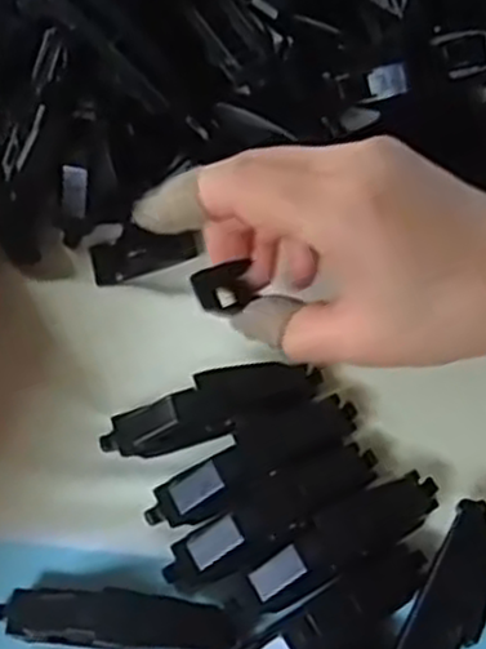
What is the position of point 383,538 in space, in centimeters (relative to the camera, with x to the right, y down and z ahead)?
(4.8, 7.3, 31.1)

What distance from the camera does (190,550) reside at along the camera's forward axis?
316 millimetres

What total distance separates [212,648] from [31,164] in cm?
19.4

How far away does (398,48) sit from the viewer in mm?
370

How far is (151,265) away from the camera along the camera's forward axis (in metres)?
0.37

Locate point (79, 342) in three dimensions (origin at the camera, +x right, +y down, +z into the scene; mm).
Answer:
(-63, 7, 359)

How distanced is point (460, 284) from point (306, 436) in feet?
0.29

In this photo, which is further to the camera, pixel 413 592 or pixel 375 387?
pixel 375 387

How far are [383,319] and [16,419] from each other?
145 millimetres

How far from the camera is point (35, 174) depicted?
0.37 meters

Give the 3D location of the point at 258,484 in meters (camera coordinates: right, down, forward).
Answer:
(0.006, 0.056, 0.324)

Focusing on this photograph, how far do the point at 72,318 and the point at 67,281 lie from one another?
1.7 cm

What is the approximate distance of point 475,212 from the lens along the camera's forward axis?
0.955 feet

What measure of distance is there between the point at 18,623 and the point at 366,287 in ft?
0.52

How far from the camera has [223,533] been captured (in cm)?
31.4

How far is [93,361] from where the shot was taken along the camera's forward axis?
355 mm

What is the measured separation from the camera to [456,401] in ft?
1.11

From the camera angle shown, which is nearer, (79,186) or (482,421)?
(482,421)

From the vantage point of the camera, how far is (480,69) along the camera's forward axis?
381mm

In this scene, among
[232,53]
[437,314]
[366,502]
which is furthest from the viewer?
[232,53]

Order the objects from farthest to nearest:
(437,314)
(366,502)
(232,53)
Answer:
(232,53), (366,502), (437,314)
